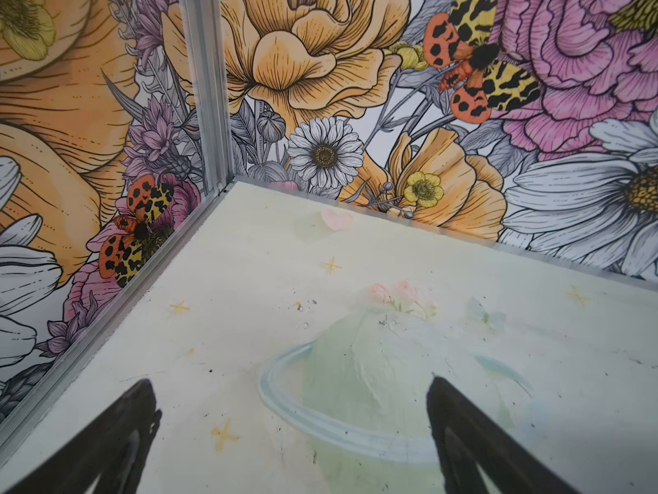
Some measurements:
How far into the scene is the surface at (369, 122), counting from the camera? Approx. 43cm
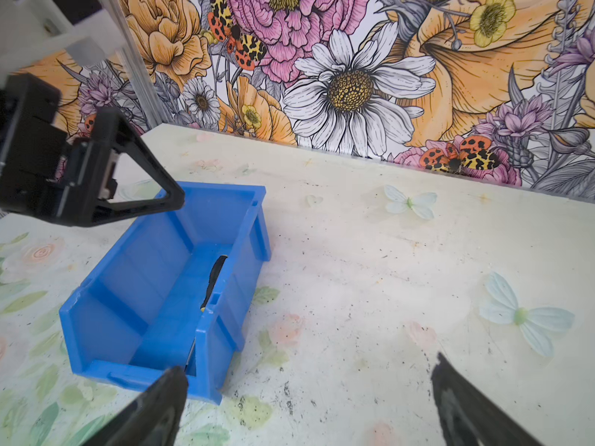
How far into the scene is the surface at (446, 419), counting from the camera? Approx. 8cm
